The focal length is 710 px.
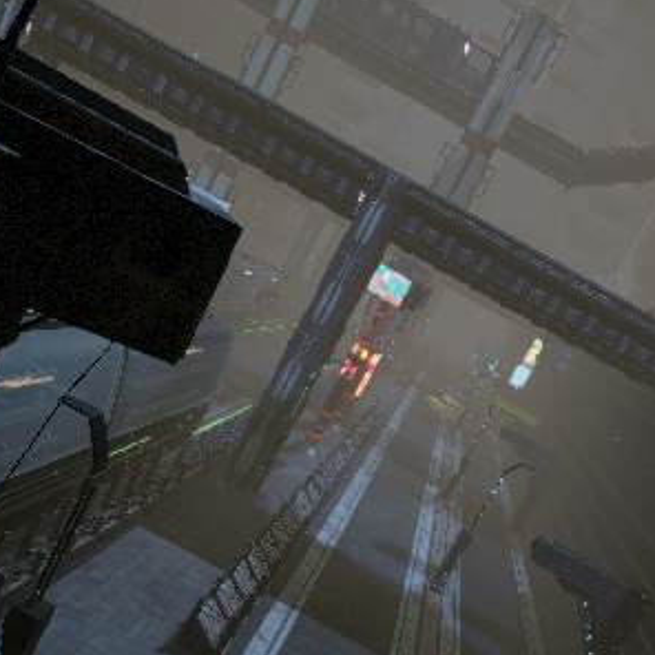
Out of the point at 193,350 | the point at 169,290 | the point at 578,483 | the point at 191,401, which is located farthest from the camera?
the point at 578,483

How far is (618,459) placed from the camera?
27.9 metres

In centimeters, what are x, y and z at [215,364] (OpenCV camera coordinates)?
(-389, 144, 2649)

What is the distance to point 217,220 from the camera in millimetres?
5686

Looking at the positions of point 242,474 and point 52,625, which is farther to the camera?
point 242,474

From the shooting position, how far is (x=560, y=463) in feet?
116

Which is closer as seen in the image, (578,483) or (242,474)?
(242,474)

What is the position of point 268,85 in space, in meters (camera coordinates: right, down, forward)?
(-3.35, -15.15, 48.21)

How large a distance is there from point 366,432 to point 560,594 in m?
16.5

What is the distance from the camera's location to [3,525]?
16256 mm

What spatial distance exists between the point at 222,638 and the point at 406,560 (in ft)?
39.4

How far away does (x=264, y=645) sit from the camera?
1694 cm

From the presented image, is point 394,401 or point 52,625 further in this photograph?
point 394,401

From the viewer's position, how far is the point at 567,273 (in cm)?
2357

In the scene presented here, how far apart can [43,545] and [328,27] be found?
40519 millimetres

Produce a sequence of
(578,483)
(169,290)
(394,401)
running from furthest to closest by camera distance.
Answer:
(394,401) → (578,483) → (169,290)

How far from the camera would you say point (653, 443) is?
2438cm

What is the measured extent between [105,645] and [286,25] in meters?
41.7

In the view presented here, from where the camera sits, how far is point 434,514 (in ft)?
109

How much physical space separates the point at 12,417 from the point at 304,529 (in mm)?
10467

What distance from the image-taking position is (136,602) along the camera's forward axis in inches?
647

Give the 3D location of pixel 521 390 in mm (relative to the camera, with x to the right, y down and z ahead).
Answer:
(18274, 5982, 64326)

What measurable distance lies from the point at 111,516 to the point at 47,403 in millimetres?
3927
